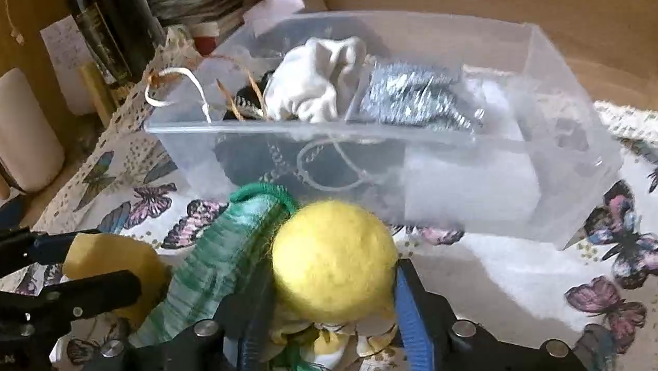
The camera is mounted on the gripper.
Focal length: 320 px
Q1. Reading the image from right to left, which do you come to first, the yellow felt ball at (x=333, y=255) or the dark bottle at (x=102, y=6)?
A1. the yellow felt ball

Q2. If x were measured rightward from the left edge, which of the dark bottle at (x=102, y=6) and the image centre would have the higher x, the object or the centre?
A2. the centre

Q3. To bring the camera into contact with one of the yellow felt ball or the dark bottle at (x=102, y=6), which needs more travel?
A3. the dark bottle

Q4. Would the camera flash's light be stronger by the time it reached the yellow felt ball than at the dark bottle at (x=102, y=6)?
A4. yes

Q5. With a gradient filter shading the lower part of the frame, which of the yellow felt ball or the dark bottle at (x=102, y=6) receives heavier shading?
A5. the yellow felt ball

